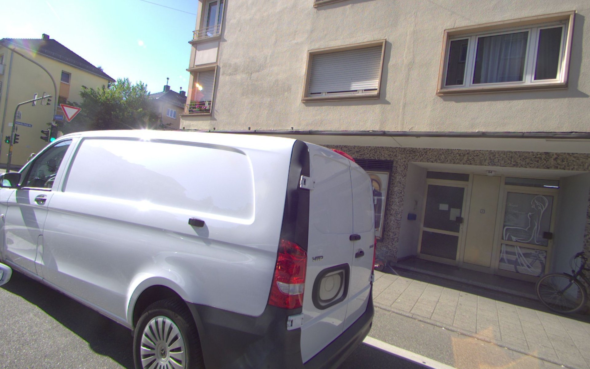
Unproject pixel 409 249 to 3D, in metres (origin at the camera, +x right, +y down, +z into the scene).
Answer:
(3.00, 1.45, 8.01)

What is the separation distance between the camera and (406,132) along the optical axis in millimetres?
7424

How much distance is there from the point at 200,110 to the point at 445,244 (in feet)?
30.6

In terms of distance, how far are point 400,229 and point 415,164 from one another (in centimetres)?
165

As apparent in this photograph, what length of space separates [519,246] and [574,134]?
320 centimetres

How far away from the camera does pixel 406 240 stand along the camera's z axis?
7701 millimetres

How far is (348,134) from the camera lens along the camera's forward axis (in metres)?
6.97

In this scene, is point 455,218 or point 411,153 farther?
point 455,218

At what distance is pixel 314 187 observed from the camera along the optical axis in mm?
1602

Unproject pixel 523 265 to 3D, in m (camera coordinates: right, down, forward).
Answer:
(5.37, 1.65, 7.18)

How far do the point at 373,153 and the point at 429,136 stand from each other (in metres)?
1.82

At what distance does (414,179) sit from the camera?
7.74m

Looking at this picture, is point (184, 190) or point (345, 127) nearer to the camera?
point (184, 190)

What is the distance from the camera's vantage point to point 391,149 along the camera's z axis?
7.54 meters

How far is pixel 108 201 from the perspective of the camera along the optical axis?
8.50 ft

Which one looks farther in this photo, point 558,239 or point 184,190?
point 558,239

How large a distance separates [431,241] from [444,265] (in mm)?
675

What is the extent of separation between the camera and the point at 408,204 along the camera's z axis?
7.58m

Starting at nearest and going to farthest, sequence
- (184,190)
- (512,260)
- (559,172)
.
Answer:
(184,190) → (559,172) → (512,260)

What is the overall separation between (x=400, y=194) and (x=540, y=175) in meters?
2.98

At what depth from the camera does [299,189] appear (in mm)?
1747

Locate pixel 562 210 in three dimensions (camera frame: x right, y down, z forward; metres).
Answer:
(5.91, 0.38, 6.73)

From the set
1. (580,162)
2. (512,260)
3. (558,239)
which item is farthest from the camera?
(512,260)
